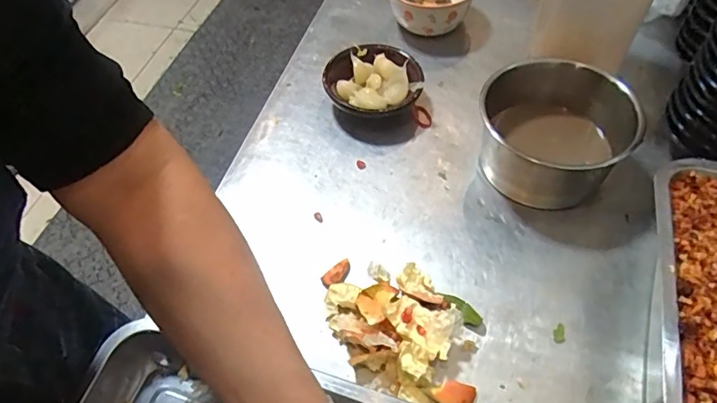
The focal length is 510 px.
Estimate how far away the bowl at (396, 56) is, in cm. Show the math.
Edges: (322, 79), (424, 79)
Actual size ≈ 12.8 cm
Apparent size = 424 − 322 = 102 px
Depth = focal length × actual size / apparent size = 510 × 12.8 / 102 = 64.0 cm
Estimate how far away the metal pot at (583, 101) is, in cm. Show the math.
Edges: (482, 134), (645, 134)
Actual size ≈ 17.4 cm
Apparent size = 645 − 482 = 163 px
Depth = focal length × actual size / apparent size = 510 × 17.4 / 163 = 54.4 cm
